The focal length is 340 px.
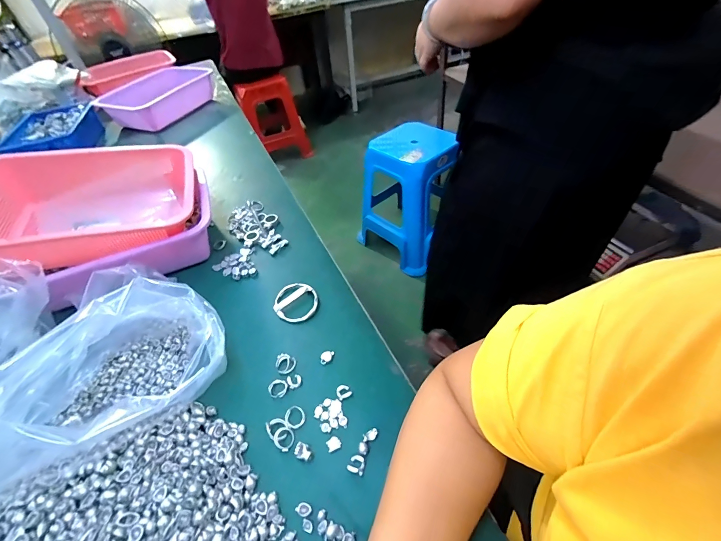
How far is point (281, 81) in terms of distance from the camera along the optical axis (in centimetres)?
204.5

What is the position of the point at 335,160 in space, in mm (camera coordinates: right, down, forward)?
(-155, -662, 2049)

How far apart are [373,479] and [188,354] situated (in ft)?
0.869

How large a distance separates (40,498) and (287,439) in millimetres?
207

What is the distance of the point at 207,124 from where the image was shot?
1055mm

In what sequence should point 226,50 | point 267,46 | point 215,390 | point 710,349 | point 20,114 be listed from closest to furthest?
point 710,349 < point 215,390 < point 20,114 < point 226,50 < point 267,46

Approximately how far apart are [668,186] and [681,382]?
2.760ft

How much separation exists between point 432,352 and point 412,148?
737 mm

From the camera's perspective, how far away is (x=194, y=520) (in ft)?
0.965

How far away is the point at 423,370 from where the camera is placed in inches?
45.56

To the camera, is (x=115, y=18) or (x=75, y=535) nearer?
(x=75, y=535)

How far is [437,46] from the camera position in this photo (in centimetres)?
59.6

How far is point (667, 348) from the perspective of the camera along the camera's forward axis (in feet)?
0.443

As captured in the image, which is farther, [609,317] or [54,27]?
[54,27]

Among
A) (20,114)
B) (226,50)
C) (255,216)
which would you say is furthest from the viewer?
(226,50)

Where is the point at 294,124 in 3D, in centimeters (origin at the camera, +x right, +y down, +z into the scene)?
(-43.0, -94.3, 218.7)

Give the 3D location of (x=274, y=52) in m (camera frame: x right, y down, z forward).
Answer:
(-0.547, -1.383, 2.151)

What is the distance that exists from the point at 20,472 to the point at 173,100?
3.202ft

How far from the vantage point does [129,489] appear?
30.0 cm

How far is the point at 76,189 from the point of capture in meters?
0.575

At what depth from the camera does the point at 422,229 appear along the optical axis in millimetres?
1332

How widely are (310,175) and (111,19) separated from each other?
1.416 m

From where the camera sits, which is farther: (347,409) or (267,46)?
(267,46)
